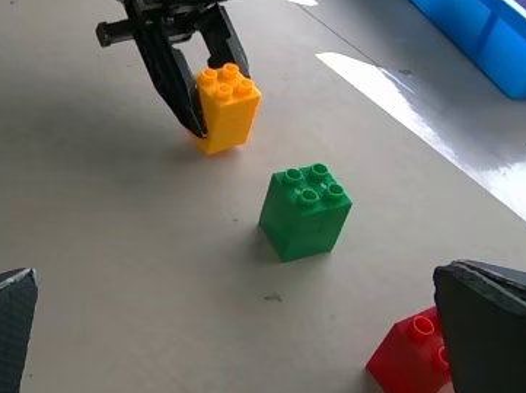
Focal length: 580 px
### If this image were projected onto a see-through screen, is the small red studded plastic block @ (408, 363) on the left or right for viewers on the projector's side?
right

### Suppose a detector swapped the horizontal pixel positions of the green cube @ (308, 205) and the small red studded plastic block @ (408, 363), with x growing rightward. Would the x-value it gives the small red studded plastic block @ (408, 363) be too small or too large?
too small

